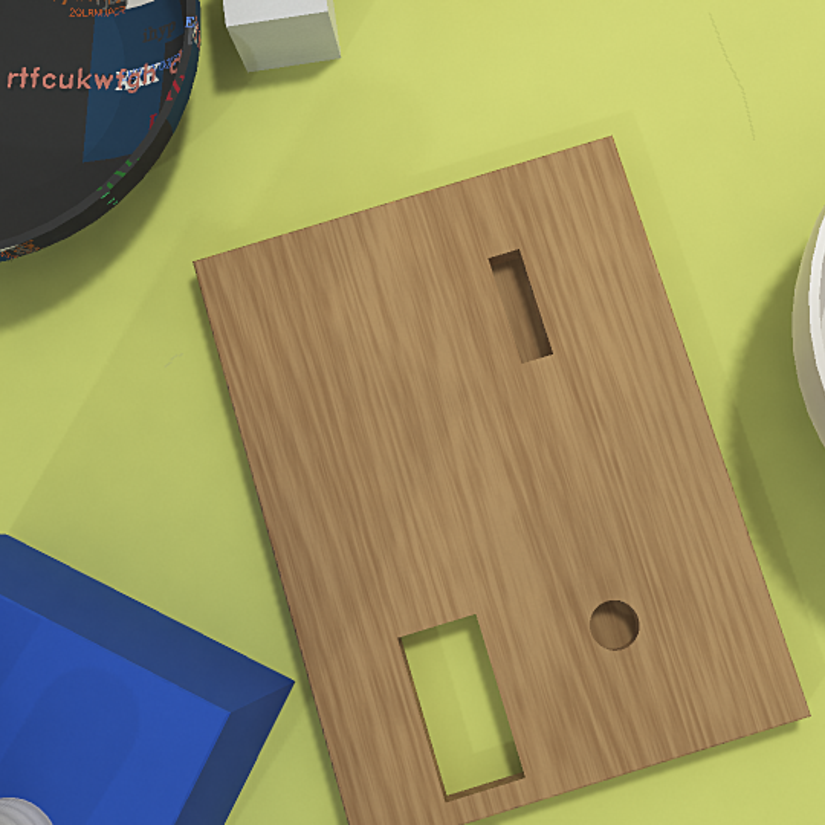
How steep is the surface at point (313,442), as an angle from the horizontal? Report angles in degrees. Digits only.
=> 0
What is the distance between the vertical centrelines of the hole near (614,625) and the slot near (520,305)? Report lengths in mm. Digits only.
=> 89
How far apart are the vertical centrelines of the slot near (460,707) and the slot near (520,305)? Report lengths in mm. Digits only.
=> 107
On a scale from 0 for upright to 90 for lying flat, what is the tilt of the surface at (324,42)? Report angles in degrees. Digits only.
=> 0
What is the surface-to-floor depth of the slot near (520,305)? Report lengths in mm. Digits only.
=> 9
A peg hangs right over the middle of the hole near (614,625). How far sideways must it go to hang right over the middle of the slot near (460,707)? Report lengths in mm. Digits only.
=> 45
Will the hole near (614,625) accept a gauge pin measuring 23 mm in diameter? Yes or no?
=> no
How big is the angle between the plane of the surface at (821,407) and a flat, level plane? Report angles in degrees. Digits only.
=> 87
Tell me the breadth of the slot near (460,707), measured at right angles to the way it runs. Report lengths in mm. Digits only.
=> 21
